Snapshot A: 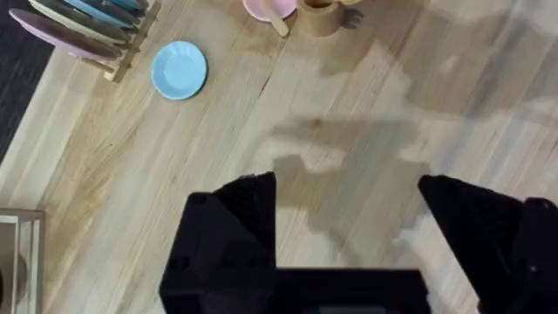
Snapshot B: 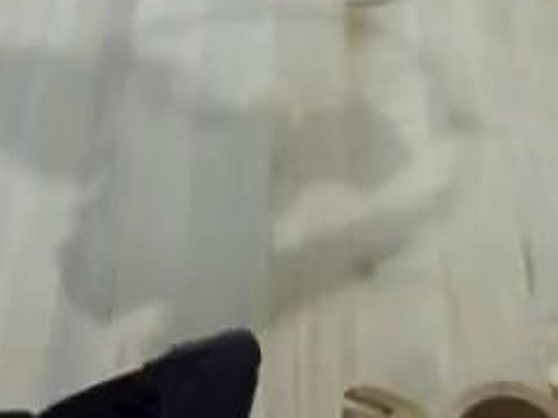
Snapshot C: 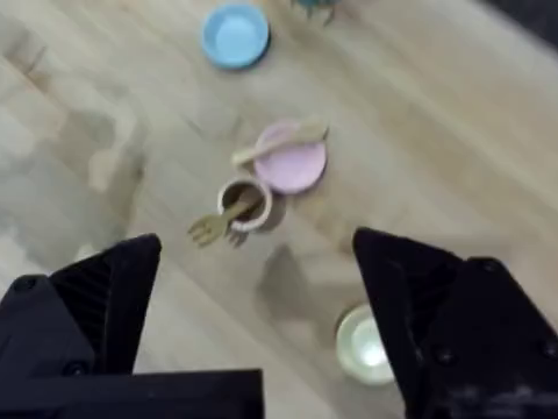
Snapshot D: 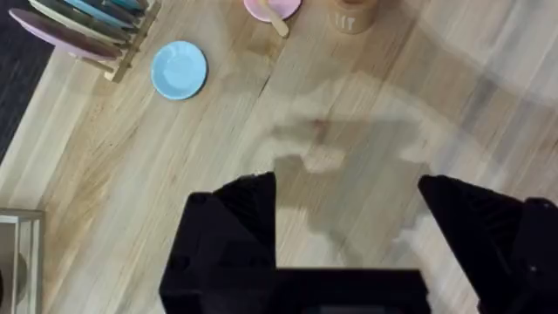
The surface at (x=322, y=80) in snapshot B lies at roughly 52.7 cm from the camera.
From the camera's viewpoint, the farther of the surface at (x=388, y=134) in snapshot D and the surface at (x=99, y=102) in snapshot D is the surface at (x=99, y=102) in snapshot D.
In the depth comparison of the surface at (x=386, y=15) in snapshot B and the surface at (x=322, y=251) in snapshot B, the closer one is the surface at (x=322, y=251) in snapshot B.
